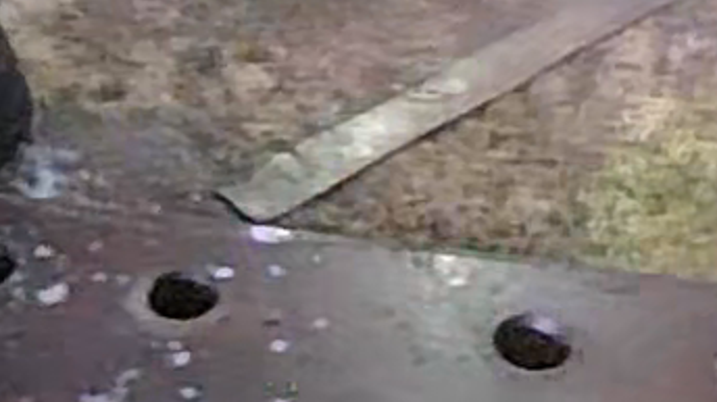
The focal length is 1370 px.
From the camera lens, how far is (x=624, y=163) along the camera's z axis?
633 mm

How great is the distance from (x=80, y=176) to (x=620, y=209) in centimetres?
24.1

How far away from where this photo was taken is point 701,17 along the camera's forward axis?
2.376 feet

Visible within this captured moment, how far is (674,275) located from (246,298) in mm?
205

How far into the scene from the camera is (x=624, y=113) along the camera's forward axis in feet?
2.159

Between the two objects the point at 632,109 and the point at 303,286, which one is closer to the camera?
the point at 303,286

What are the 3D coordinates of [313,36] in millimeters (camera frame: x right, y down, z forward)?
(-23, -83, 686)

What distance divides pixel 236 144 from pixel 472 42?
5.38 inches

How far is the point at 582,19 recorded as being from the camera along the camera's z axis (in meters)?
0.706

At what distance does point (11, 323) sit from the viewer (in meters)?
0.459

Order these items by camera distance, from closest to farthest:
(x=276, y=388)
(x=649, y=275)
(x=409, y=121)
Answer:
(x=276, y=388) → (x=649, y=275) → (x=409, y=121)

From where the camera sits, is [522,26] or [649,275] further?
[522,26]

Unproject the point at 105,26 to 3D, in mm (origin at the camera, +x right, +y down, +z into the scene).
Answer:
(-128, -89, 688)

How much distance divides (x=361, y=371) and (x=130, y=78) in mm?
262

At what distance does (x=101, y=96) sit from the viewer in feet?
2.120

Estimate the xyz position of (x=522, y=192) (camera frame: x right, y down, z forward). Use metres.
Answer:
(0.074, -0.004, 0.616)

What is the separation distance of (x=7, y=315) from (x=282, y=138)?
19.6 centimetres

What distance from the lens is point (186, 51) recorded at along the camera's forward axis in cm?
67.5

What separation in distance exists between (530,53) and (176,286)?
274mm

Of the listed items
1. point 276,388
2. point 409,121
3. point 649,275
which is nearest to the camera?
point 276,388

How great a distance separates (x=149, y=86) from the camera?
2.135 feet

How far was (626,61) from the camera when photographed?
687mm

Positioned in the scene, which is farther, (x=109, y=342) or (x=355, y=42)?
(x=355, y=42)
